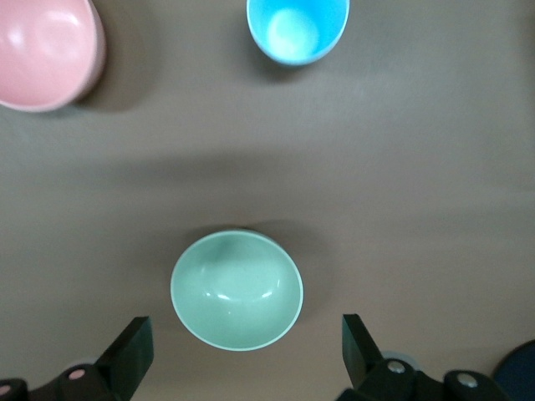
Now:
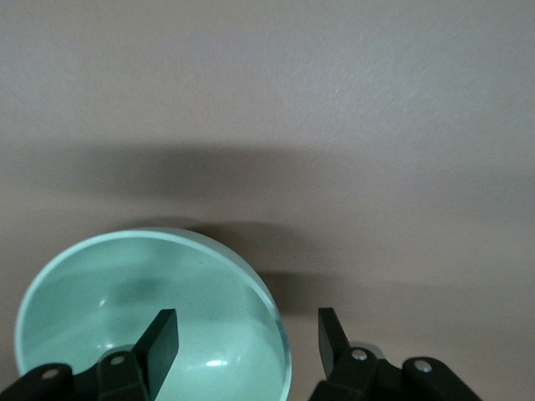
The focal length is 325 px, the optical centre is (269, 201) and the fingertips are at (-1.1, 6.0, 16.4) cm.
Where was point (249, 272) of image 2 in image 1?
[280, 244]
